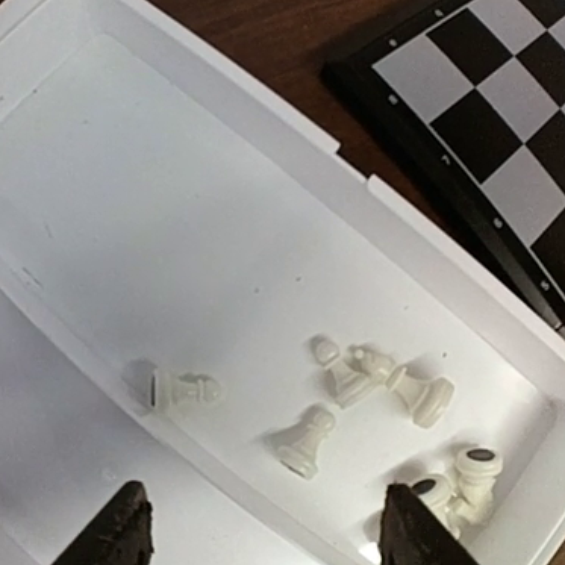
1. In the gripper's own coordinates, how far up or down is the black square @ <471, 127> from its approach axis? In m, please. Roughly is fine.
up 0.05 metres
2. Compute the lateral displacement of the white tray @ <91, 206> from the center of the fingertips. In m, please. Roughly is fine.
left 0.07 metres
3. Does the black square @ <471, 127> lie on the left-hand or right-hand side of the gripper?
right
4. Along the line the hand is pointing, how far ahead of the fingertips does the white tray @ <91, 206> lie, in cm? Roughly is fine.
11 centimetres
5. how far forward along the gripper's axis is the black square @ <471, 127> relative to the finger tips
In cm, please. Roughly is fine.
13 centimetres
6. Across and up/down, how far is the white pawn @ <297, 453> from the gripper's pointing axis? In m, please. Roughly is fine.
right 0.01 metres; down 0.04 metres
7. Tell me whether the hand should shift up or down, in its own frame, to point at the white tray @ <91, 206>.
up
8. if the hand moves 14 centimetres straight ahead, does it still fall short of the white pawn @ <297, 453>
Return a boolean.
false
